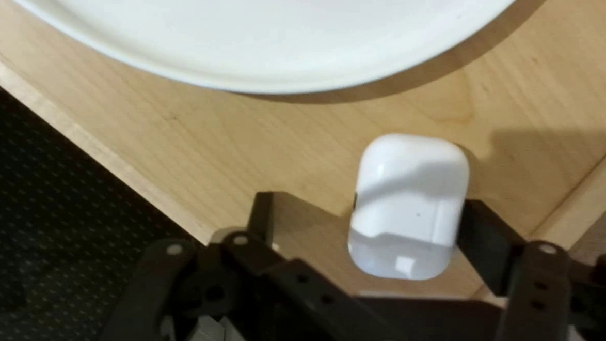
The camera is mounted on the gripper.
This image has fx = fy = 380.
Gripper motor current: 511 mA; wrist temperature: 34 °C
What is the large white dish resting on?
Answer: The tabletop
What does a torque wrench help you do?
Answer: It helps you tighten a bolt to a specific torque.
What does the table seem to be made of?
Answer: Light-coloured wood
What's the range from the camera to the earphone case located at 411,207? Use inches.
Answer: 5.9 inches
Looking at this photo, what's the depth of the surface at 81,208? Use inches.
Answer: 35.0 inches
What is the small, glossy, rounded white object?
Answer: It looks like a case for wireless earphones.
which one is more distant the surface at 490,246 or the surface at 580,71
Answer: The surface at 580,71
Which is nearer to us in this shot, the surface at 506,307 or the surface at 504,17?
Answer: The surface at 506,307
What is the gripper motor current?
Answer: The gripper motor current is 511 mA.
